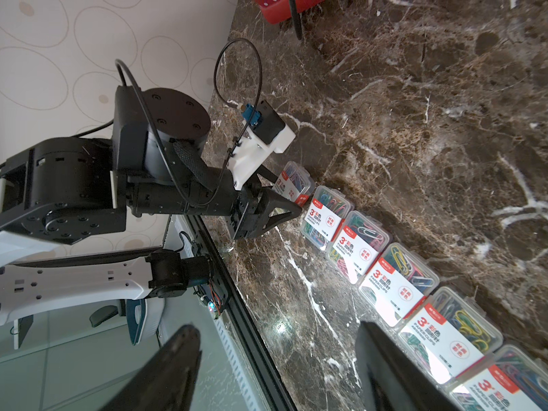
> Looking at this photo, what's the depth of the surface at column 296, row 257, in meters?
Approximately 0.362 meters
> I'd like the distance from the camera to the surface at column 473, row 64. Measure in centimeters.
Approximately 20.3 centimeters
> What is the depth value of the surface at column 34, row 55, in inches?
Approximately 16.9 inches
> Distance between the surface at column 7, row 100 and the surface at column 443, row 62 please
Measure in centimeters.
Approximately 70.8 centimeters
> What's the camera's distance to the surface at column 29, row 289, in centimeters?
Approximately 32.4 centimeters
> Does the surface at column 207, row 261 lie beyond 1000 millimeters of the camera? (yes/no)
No
